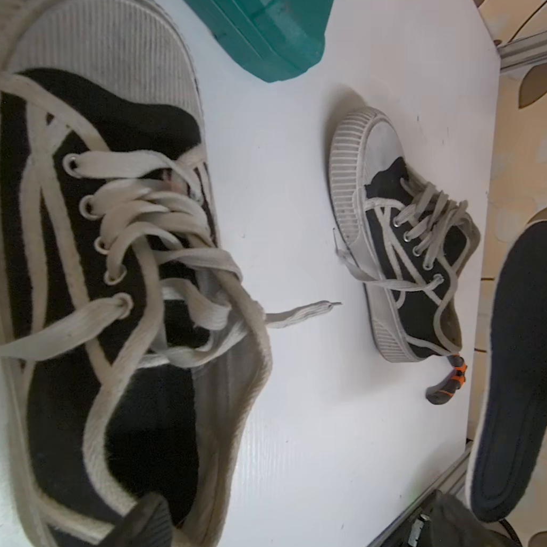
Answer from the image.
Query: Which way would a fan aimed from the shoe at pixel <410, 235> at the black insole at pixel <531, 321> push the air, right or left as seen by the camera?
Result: right
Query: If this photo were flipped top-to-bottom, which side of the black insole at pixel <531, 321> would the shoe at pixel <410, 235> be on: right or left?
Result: left
